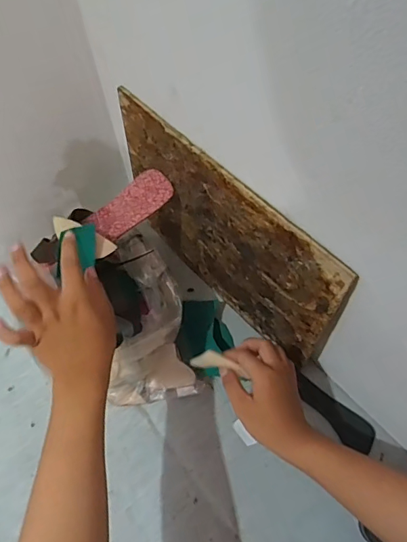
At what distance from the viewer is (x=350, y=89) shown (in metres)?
0.28

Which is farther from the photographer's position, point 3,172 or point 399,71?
point 3,172

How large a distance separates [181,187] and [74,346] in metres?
0.25

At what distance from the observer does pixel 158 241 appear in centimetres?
74.8

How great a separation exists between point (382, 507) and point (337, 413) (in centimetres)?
17.3

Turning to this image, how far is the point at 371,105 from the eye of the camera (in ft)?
0.90

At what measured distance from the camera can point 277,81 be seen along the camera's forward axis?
32.0 centimetres

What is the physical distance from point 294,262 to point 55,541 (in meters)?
0.31

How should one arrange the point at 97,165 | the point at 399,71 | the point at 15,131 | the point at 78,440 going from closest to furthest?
the point at 399,71, the point at 78,440, the point at 15,131, the point at 97,165

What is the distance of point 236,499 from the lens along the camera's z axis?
1.817 ft

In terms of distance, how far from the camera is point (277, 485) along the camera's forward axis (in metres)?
0.57

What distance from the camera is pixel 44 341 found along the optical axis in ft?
1.41

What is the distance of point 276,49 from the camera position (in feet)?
0.99

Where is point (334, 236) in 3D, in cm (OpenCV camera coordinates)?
(12.0, -3.2, 40.0)

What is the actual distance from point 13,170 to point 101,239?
21.9cm

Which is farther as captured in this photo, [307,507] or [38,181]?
[38,181]

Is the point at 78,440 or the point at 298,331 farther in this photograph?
the point at 298,331

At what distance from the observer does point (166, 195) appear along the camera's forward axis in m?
0.58

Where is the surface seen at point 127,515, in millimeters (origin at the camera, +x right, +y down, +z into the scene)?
(-91, 294, 555)

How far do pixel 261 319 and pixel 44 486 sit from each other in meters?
0.35

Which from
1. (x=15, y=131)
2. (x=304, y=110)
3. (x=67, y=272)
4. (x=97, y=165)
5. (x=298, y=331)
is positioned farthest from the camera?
(x=97, y=165)

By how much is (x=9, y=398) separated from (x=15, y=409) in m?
0.02

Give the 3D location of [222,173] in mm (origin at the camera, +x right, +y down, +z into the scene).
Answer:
(21, -107, 473)
